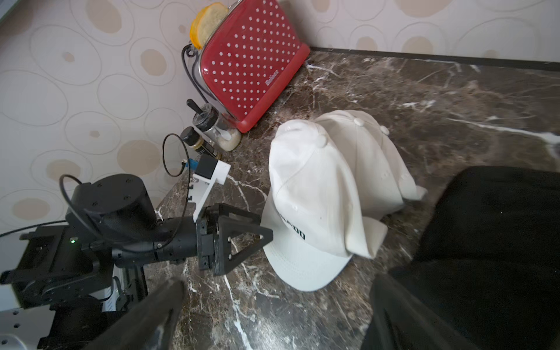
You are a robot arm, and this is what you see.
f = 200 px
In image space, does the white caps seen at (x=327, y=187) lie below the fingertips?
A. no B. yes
A
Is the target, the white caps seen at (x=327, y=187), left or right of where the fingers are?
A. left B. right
B
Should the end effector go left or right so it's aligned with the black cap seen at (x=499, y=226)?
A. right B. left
A
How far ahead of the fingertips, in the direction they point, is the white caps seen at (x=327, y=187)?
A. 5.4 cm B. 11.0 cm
B
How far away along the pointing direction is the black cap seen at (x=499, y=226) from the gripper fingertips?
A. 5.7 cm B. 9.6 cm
A
